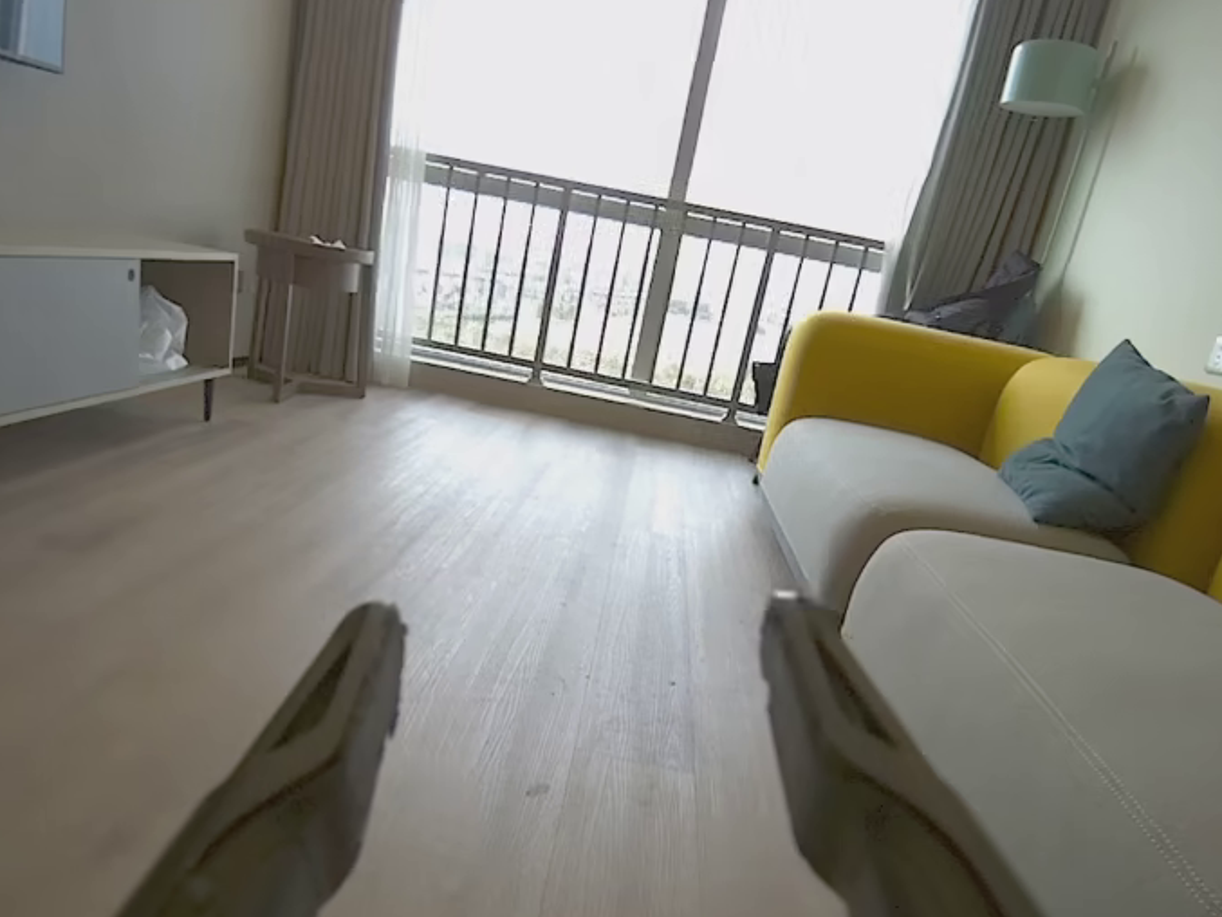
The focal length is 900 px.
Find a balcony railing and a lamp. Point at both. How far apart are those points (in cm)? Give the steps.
Balcony railing: at (636, 293), depth ≈ 355.1 cm
Lamp: at (1053, 67), depth ≈ 292.6 cm
Difference across the image ≈ 147.3 cm
Depth difference = 355.1 - 292.6 = 62.5 cm
Total distance = √(difference across the image² + depth difference²) = √(147.3² + 62.5²) = 160.0 cm
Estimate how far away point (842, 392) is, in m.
2.660
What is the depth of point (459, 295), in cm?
357.5
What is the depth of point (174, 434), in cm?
240.7
